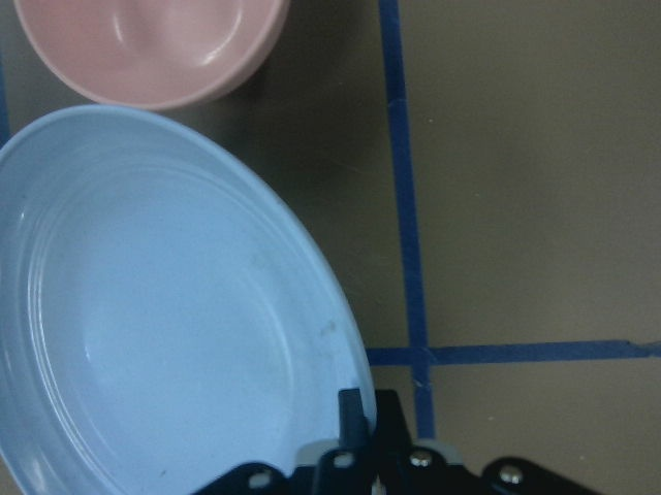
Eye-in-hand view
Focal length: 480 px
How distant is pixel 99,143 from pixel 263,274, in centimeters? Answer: I get 7.2 centimeters.
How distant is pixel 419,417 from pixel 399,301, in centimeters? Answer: I get 6.4 centimeters.
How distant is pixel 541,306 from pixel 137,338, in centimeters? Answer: I get 19.5 centimeters.
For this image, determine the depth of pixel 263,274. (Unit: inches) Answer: Its depth is about 6.6 inches.
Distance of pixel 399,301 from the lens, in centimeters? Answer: I'd say 25.9 centimeters.
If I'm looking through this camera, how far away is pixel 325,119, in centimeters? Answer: I'd estimate 25.8 centimeters.
